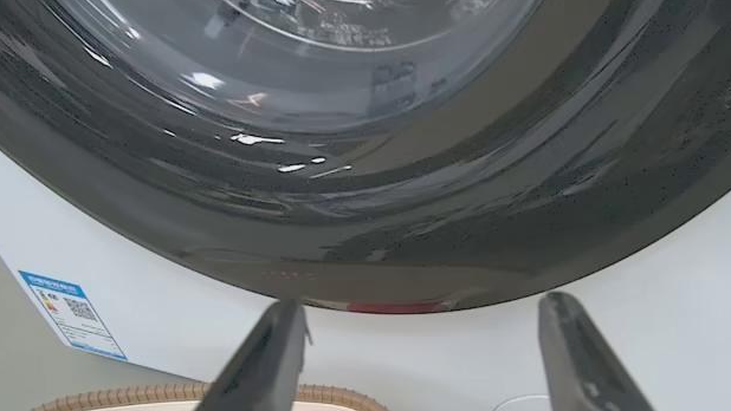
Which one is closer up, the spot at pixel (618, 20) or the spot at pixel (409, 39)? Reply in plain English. In the comparison between the spot at pixel (618, 20) and the spot at pixel (409, 39), the closer to the camera is the spot at pixel (618, 20).
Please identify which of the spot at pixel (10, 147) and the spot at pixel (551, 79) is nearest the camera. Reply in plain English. In the depth comparison of the spot at pixel (10, 147) and the spot at pixel (551, 79), the closer one is the spot at pixel (551, 79).
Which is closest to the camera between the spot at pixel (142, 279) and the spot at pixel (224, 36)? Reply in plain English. Between the spot at pixel (224, 36) and the spot at pixel (142, 279), the nearer to the camera turns out to be the spot at pixel (224, 36).
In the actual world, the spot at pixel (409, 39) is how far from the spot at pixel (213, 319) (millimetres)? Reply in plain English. A straight line from the spot at pixel (409, 39) to the spot at pixel (213, 319) would be 289 millimeters long.
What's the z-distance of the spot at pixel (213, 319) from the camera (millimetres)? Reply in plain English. In camera coordinates, the spot at pixel (213, 319) has a depth of 452 millimeters.
